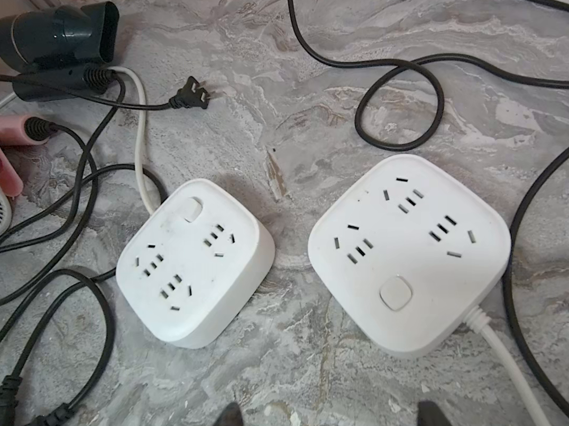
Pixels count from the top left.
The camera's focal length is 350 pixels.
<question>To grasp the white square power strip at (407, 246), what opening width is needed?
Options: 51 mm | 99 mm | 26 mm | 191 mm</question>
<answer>99 mm</answer>
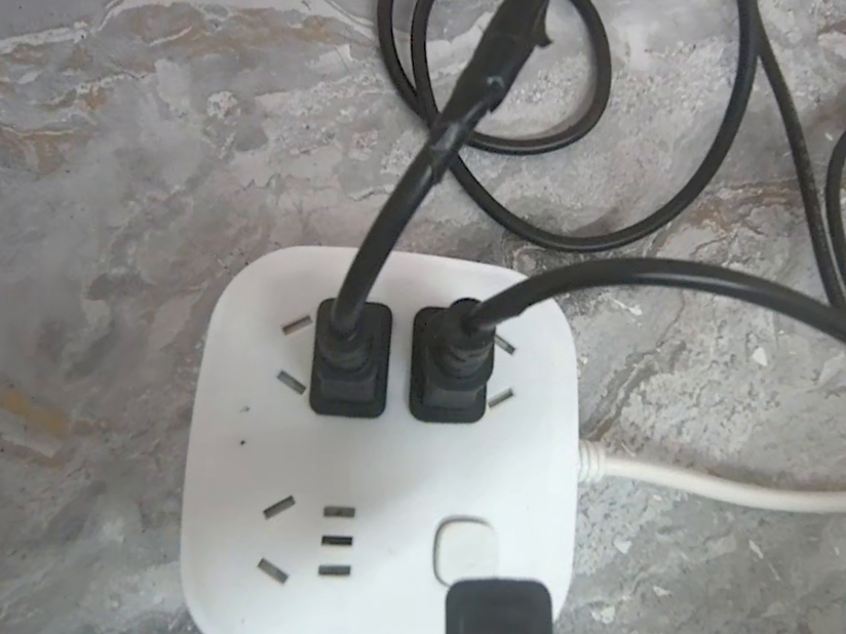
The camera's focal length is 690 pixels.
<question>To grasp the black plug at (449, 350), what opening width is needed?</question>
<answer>19 mm</answer>
